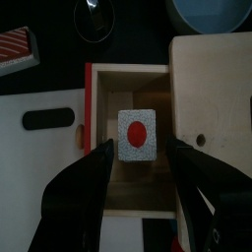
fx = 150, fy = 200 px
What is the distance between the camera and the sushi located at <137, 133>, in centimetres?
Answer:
15.6
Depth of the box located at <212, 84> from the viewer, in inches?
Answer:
5.8
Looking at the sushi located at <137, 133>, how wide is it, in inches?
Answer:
1.5
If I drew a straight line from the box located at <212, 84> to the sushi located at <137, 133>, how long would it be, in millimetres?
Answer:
81
